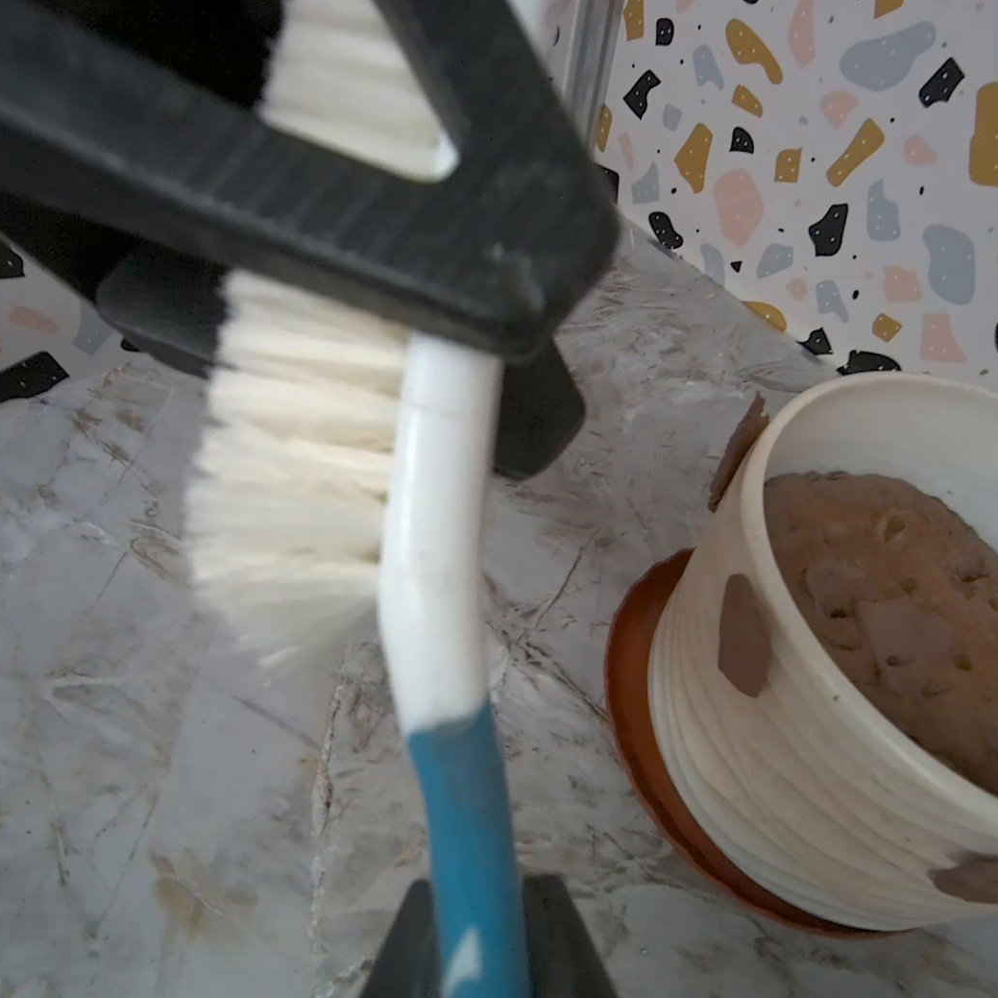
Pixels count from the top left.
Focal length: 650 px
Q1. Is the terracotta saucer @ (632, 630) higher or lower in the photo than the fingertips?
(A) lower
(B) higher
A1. B

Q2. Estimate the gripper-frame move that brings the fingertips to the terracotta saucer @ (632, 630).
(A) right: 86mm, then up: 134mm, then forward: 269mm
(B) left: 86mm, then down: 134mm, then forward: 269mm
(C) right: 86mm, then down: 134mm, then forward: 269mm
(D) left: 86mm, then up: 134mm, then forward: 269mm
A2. C

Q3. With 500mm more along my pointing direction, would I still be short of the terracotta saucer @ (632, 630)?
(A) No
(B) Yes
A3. A

